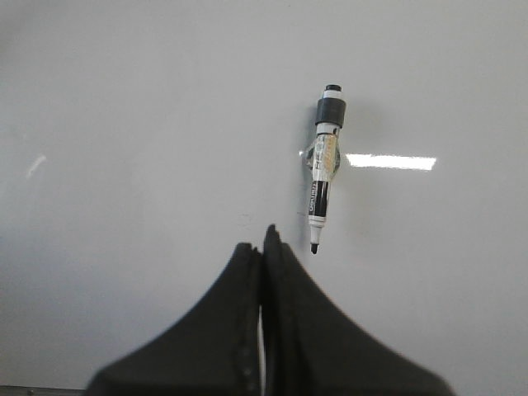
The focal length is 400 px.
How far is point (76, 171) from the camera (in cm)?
35.9
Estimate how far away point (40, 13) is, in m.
0.367
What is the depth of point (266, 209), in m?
0.352
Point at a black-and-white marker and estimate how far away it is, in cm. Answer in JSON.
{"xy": [323, 167], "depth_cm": 32.7}
